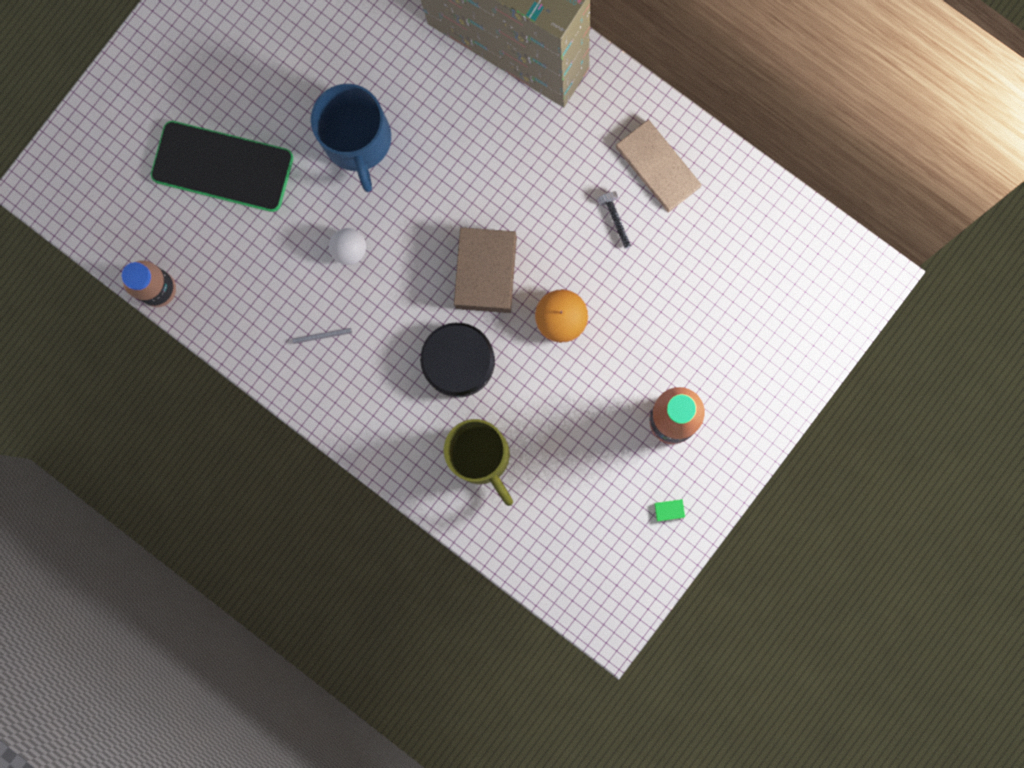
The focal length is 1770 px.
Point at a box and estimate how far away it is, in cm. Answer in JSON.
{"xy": [658, 166], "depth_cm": 205.5}
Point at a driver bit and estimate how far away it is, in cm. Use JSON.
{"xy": [322, 335], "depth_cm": 206.8}
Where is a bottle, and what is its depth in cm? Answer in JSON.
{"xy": [148, 283], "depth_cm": 199.1}
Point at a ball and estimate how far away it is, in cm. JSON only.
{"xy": [347, 246], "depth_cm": 203.9}
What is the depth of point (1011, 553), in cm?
288.9
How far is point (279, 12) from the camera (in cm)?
211.1
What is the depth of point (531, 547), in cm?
204.3
